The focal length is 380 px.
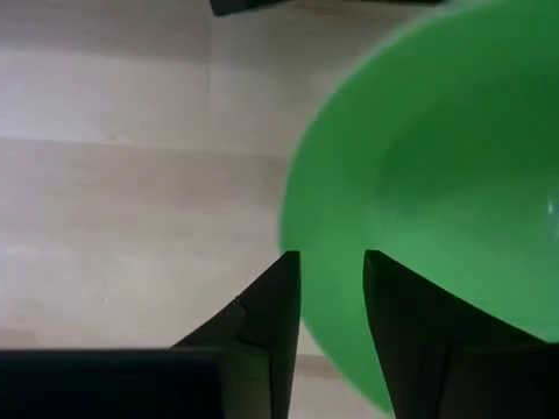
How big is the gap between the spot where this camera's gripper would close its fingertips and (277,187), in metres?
0.05

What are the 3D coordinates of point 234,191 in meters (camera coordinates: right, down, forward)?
(-0.016, -0.007, 0.143)

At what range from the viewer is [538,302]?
0.448 ft

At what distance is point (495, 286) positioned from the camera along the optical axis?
0.14 m

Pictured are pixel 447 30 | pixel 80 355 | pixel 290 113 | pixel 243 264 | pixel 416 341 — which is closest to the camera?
pixel 80 355

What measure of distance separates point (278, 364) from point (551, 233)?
0.12 m

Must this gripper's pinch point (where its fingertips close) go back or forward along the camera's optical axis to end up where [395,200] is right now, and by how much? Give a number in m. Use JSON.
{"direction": "forward", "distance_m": 0.028}

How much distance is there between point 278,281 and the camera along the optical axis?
8.3 centimetres

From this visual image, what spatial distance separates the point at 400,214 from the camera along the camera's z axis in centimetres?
13.8

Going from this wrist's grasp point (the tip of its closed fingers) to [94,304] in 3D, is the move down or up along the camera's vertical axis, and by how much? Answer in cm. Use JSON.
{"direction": "down", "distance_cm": 2.2}

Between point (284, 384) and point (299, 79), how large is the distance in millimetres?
95

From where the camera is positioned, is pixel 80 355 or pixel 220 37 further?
pixel 220 37

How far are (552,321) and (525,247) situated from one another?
3.1 cm

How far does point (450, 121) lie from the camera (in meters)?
0.12

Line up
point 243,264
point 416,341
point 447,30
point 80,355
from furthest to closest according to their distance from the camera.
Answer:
point 243,264 > point 447,30 > point 416,341 > point 80,355

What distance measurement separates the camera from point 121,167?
144 mm

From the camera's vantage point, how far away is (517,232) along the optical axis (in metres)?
0.13

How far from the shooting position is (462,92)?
11.9cm

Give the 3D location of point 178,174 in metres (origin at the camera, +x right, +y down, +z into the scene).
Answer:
(-0.037, -0.013, 0.143)

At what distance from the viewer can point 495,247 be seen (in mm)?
136

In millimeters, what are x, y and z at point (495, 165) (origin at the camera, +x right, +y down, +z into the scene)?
(76, -15, 128)

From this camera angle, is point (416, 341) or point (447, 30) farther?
point (447, 30)

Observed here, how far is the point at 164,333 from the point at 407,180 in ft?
0.40

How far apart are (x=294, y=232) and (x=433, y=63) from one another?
0.243 ft

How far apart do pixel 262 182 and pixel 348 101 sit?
4.2 cm

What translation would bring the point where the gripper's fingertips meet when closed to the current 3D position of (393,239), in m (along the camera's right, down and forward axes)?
(0.025, -0.007, 0.032)
